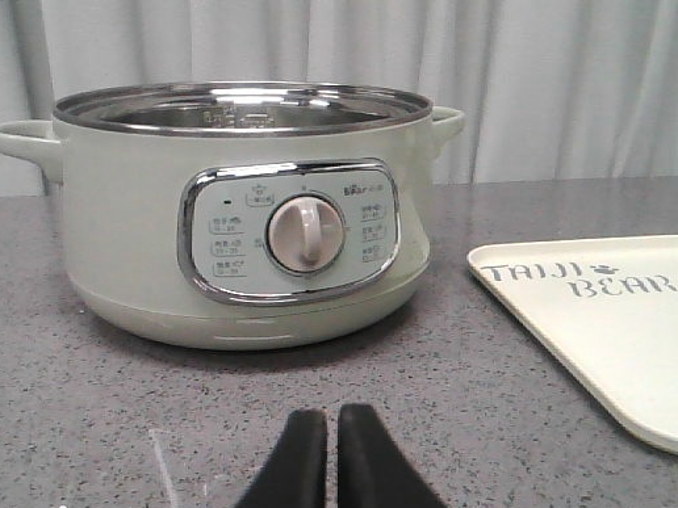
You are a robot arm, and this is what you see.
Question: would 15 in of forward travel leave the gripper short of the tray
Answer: No.

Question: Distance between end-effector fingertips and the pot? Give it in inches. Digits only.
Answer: 8.6

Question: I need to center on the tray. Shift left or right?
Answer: right

